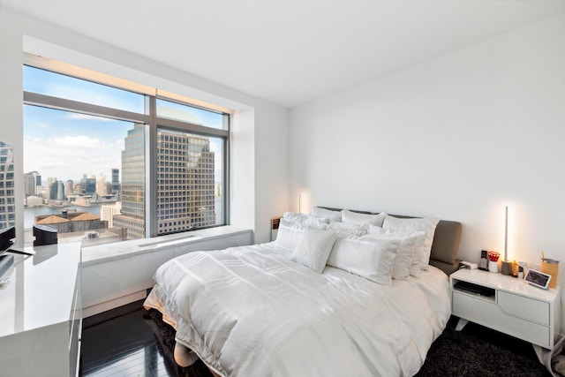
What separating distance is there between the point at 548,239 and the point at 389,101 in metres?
2.05

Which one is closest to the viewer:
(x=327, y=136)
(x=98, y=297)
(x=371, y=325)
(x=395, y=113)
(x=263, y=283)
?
(x=371, y=325)

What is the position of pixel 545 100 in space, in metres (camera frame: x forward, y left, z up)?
(2.08, -2.26, 0.76)

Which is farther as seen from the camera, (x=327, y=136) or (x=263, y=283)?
(x=327, y=136)

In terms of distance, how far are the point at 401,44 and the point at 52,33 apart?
3236 millimetres

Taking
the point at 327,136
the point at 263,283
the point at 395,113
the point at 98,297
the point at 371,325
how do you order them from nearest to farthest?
1. the point at 371,325
2. the point at 263,283
3. the point at 98,297
4. the point at 395,113
5. the point at 327,136

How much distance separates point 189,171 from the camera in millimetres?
3920

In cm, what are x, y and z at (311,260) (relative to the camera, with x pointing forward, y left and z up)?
(229, -27, -68)

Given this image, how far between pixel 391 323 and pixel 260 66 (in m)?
2.85

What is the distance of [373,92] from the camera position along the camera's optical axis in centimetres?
322

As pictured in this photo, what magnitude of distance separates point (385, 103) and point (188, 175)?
308 centimetres

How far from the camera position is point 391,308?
1739 millimetres

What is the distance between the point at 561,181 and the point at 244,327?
8.99 feet

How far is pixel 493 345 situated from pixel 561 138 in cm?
182

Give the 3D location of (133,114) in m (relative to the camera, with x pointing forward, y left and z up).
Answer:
(3.24, 1.99, 0.99)

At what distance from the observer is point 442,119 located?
8.68ft

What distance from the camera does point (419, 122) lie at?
281cm

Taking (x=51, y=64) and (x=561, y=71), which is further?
(x=51, y=64)

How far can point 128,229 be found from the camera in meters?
3.30

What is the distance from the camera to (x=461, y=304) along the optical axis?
218 centimetres

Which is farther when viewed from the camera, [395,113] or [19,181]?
[395,113]

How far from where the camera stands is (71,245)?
6.97ft

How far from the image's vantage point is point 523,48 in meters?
2.18
